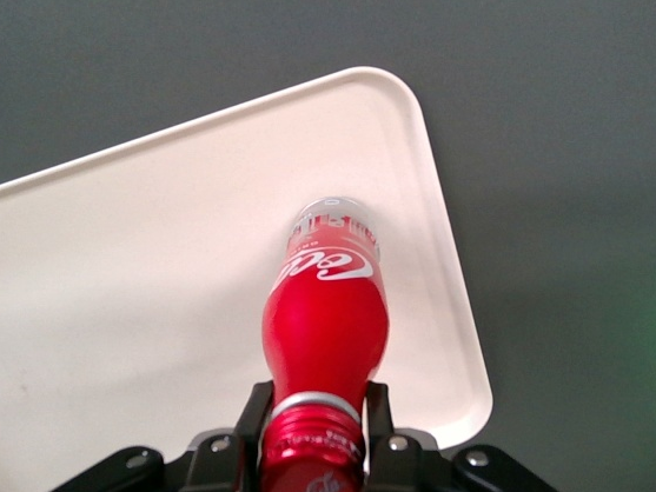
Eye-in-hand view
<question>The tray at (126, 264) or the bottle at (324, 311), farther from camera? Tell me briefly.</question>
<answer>The tray, by depth.</answer>
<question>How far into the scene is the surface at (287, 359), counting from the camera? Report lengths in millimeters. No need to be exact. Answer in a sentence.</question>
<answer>I'd estimate 135 mm.</answer>
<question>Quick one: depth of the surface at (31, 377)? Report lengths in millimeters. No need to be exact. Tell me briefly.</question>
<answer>About 316 mm from the camera.</answer>
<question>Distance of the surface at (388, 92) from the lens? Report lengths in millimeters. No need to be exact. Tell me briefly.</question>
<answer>Close to 264 mm.</answer>
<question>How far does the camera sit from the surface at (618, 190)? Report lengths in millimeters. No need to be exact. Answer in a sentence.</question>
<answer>I'd estimate 291 mm.</answer>
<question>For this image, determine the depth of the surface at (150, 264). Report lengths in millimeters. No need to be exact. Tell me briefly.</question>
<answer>293 mm.</answer>
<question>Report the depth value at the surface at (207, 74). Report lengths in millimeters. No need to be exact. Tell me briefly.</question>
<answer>Depth: 258 mm.</answer>
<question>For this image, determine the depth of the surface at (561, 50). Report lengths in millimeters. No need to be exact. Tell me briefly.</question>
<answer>261 mm from the camera.</answer>
